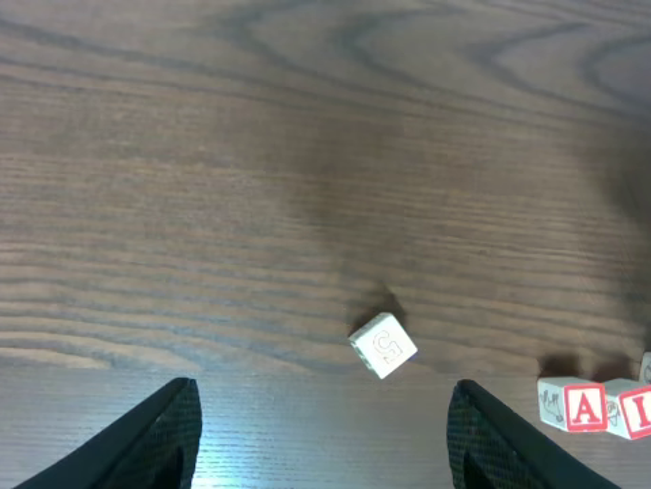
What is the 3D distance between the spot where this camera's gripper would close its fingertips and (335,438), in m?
0.226

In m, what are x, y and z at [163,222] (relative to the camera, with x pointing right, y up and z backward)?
(-0.113, 0.016, -0.306)

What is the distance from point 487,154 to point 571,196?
0.075m

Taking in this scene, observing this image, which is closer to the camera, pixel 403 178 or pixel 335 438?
pixel 335 438

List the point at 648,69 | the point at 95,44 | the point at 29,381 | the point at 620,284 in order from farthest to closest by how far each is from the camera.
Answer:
the point at 648,69 > the point at 620,284 > the point at 95,44 > the point at 29,381

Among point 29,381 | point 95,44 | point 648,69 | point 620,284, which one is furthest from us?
point 648,69

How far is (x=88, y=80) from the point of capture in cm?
31.5

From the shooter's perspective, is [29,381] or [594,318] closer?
[29,381]

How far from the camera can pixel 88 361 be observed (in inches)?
11.31

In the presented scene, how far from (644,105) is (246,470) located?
0.422m

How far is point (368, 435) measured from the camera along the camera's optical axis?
30.2 cm

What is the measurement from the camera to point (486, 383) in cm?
31.7

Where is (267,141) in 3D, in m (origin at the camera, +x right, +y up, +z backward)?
(-0.043, 0.075, -0.324)

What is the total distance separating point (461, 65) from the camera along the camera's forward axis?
35.2cm

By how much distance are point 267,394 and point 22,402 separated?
157mm

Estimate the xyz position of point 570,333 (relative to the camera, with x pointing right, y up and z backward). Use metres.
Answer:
(0.183, -0.067, -0.330)

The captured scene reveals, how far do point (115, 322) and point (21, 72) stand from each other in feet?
0.630

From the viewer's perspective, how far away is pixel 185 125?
31.8 cm

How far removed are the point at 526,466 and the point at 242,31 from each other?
0.347 metres

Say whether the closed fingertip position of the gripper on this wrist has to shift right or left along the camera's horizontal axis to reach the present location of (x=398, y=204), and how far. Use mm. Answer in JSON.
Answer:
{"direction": "right", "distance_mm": 56}

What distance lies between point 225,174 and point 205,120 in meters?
0.044

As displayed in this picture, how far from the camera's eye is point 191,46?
32.8 centimetres

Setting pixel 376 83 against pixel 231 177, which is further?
pixel 376 83

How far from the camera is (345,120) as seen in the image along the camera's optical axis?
13.12 inches

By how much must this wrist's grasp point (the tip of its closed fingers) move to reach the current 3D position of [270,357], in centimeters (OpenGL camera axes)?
(-3.6, -4.4, -20.6)

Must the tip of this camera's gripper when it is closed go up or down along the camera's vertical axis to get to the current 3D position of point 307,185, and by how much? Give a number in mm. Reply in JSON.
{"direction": "up", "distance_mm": 77}

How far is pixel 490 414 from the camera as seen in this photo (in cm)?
7.6
